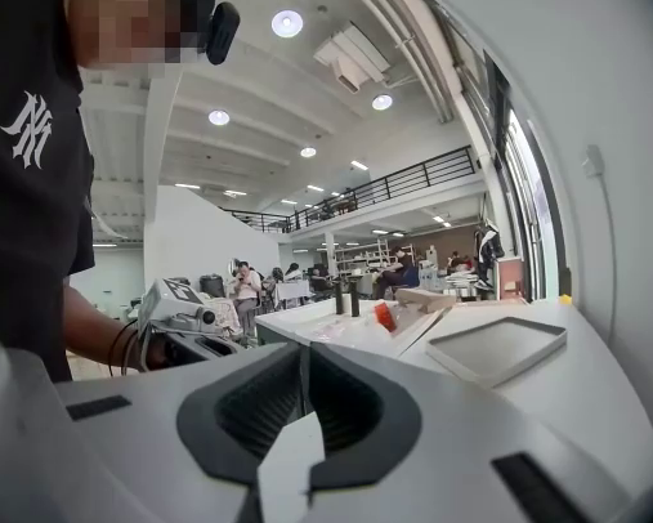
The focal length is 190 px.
<question>Please report the distance between the lens and pixel <293, 111>.</question>
<answer>4.21 m</answer>
<question>What distance is pixel <186, 115> from the camera at?</question>
<answer>3.18 m</answer>
<question>Okay, pixel <358, 332> versus pixel <369, 148>: which one's closer to the camera?</question>
<answer>Pixel <358, 332></answer>
<question>Do you think pixel <232, 271> or pixel <281, 159> is closer to the camera?</question>
<answer>Pixel <232, 271></answer>
<question>What's the distance between pixel <358, 332> and pixel <214, 138>?</question>
<answer>6.08 m</answer>
